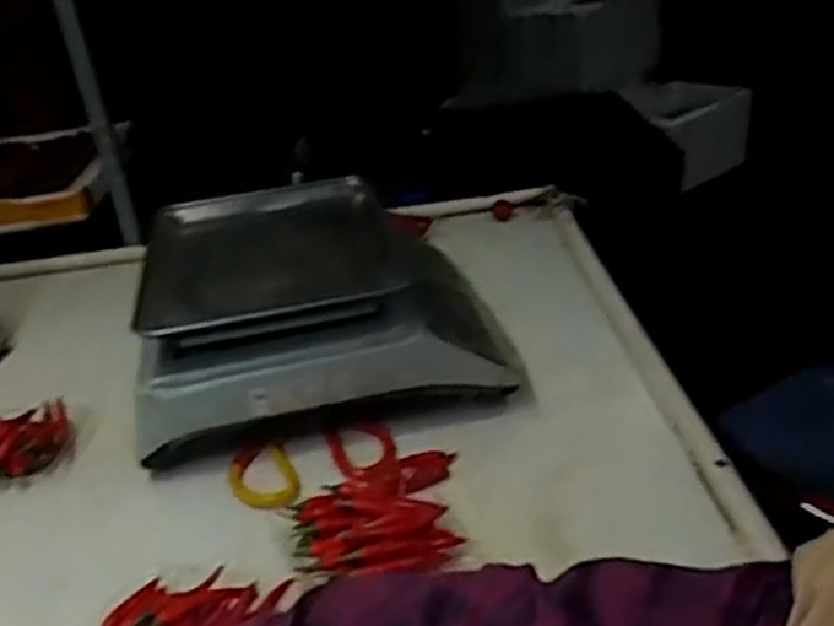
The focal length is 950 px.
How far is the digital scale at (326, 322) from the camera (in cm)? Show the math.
Opposite edges: (135, 444), (520, 366)
Actual size ≈ 39.2 cm
Size in the image = √((520 − 135)² + (444 − 366)²) = 393 px
Distance = focal length × actual size ÷ size in the image = 950 × 39.2 ÷ 393 = 94.8 cm
